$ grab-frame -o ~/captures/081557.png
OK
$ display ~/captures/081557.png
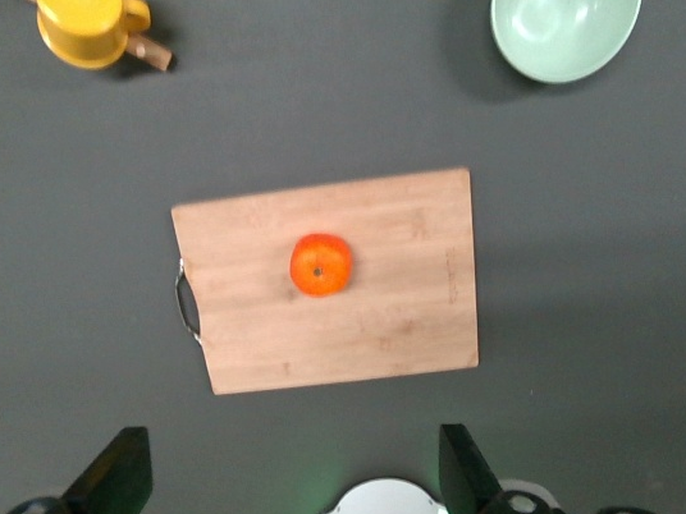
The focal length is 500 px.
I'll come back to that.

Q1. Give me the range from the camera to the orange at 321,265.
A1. 20.1 inches.

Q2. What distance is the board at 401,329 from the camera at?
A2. 23.3 inches.

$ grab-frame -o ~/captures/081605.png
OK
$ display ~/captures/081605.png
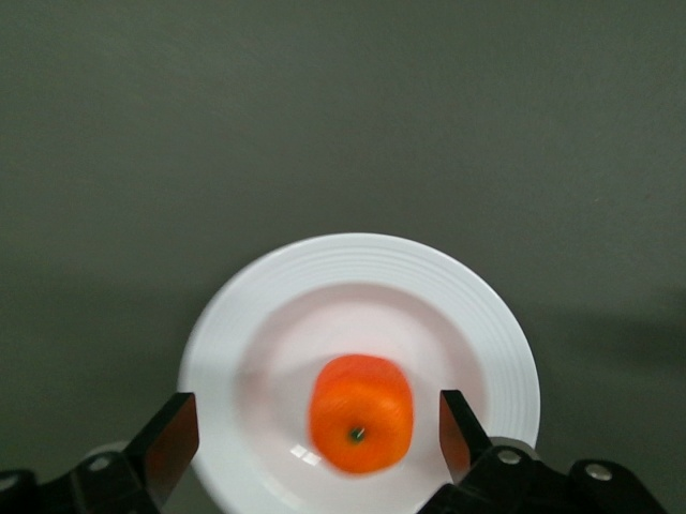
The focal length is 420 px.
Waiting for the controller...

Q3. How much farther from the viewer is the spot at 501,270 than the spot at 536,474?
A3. 7.0 inches.

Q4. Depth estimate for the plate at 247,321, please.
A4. 10.3 inches.

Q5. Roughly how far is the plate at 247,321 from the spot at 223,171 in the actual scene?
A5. 4.1 inches.

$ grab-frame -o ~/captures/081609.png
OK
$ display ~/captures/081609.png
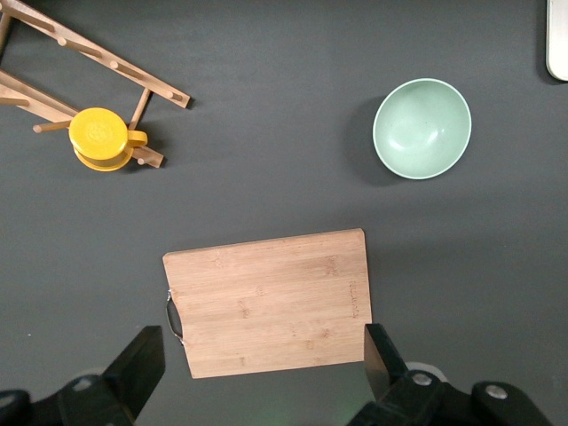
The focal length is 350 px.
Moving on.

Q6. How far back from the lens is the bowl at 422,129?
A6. 20.3 inches.

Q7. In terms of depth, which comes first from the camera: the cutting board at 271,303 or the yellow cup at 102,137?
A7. The yellow cup.

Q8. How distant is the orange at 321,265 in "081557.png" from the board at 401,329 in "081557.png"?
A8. 5.7 inches.

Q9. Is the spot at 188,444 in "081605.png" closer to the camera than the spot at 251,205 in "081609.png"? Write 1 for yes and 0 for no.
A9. 1

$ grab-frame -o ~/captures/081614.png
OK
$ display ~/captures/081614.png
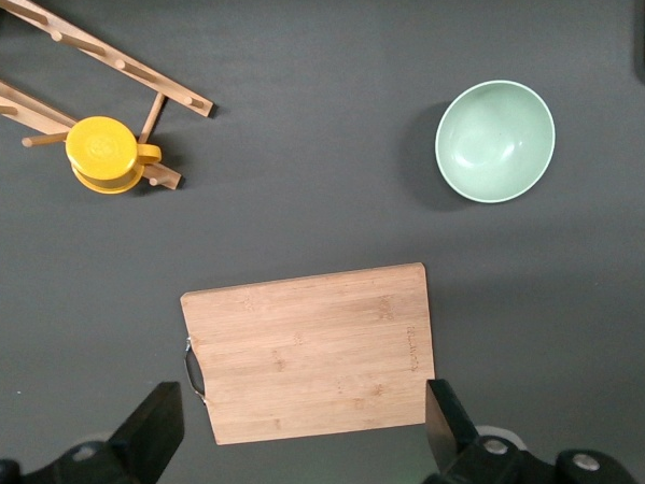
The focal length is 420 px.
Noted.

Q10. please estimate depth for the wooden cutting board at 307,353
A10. 22.8 inches.

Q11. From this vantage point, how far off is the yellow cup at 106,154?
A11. 17.3 inches.

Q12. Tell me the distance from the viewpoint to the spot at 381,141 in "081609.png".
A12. 19.9 inches.

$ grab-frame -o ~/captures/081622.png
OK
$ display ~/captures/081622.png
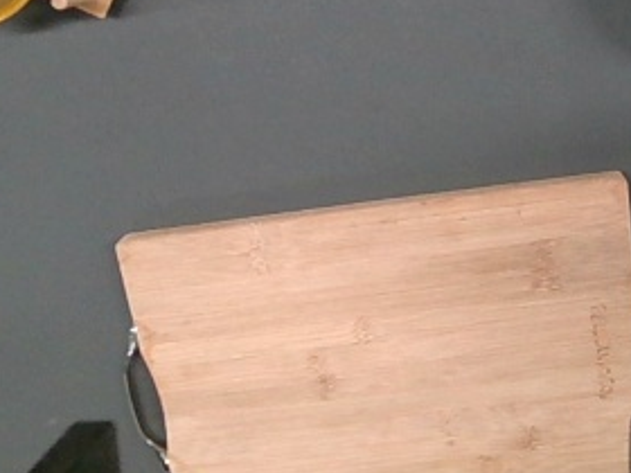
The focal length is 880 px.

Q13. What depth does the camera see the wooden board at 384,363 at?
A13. 23.3 inches.

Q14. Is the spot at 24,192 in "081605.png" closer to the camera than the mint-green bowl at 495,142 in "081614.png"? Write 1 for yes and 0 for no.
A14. 1

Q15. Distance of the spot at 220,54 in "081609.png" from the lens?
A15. 19.9 inches.

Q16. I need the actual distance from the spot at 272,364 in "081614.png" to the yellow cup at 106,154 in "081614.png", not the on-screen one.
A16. 13.4 inches.

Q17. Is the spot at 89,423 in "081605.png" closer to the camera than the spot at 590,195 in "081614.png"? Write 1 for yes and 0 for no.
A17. 1

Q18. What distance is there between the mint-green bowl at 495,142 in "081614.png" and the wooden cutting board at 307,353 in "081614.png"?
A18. 14.6 inches.

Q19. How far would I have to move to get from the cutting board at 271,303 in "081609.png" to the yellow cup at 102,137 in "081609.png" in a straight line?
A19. 14.0 inches.

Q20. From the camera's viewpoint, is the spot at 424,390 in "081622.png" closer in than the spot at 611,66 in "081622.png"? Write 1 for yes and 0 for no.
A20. 0

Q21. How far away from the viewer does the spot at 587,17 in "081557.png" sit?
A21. 19.6 inches.

